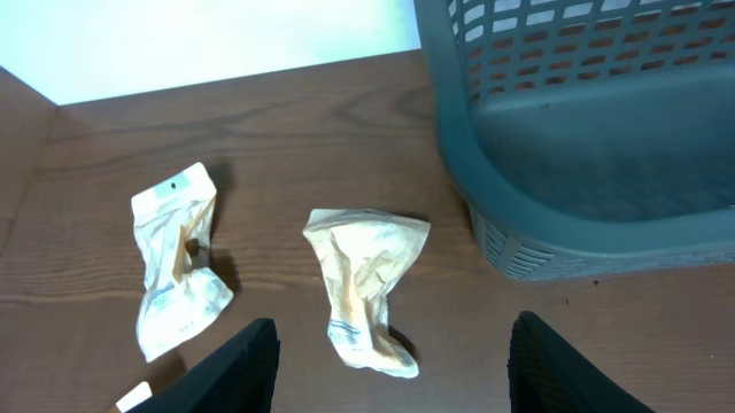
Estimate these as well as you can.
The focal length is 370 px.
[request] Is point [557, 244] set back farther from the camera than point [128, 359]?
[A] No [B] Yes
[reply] [A] No
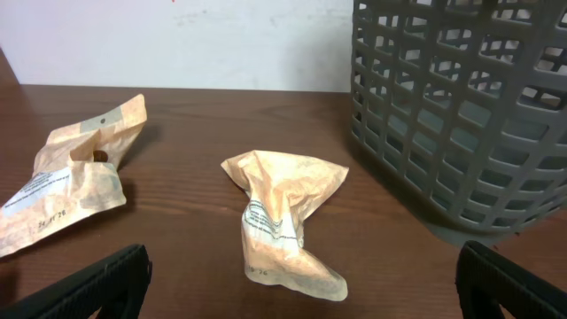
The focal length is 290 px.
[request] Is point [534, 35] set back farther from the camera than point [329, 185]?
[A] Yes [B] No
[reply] [B] No
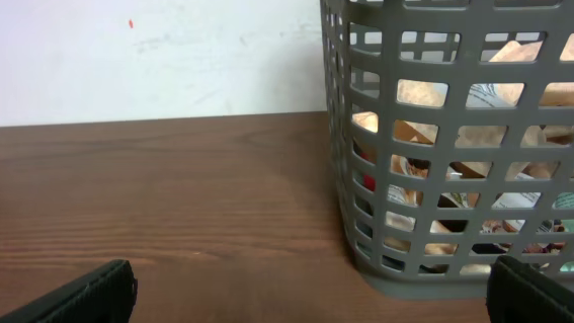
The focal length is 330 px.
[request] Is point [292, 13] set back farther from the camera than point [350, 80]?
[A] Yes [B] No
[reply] [A] Yes
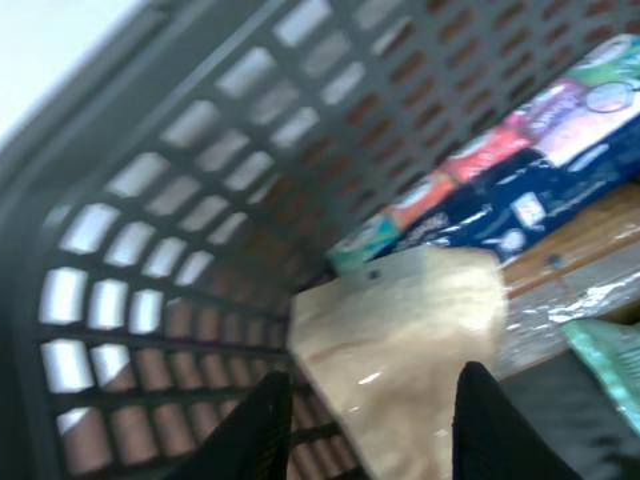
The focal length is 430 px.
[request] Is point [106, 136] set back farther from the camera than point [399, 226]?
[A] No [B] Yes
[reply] [A] No
